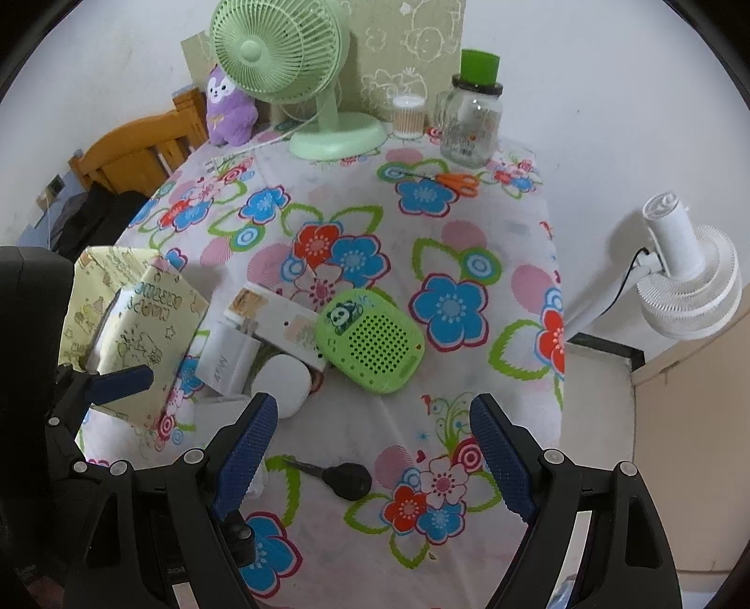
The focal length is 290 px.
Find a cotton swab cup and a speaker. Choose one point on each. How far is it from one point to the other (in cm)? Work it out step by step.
Cotton swab cup: at (407, 115), depth ≈ 38.9 cm
Speaker: at (371, 340), depth ≈ 24.2 cm
Offset in the image plane ≈ 36.2 cm
Depth offset = 38.9 − 24.2 = 14.7 cm
Distance = √(offset in the image plane² + depth offset²) = √(36.2² + 14.7²) = 39.1 cm
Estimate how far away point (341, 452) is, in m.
0.217
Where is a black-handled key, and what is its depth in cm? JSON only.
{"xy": [338, 478], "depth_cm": 20.3}
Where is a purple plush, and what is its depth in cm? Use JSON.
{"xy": [228, 106], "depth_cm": 39.5}
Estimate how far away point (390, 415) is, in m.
0.229
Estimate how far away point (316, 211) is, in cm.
34.8
